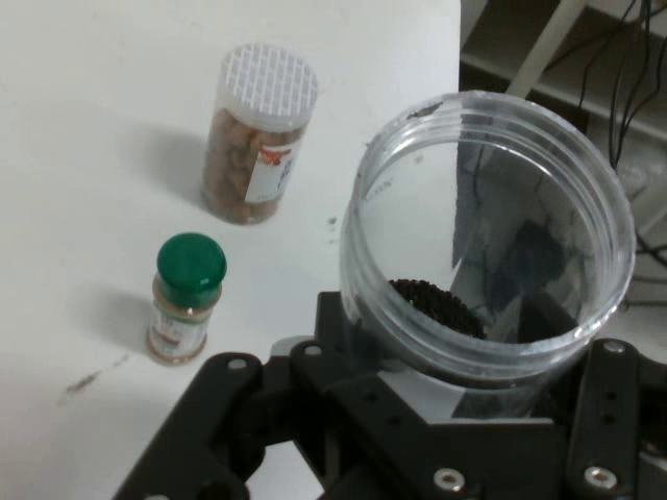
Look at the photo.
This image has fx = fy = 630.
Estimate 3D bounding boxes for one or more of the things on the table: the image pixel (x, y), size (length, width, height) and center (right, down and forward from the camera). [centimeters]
1. plastic jar of nuts: [267, 94]; [5.9, 5.7, 12.1]; [-5.6, -7.4, 44.1] cm

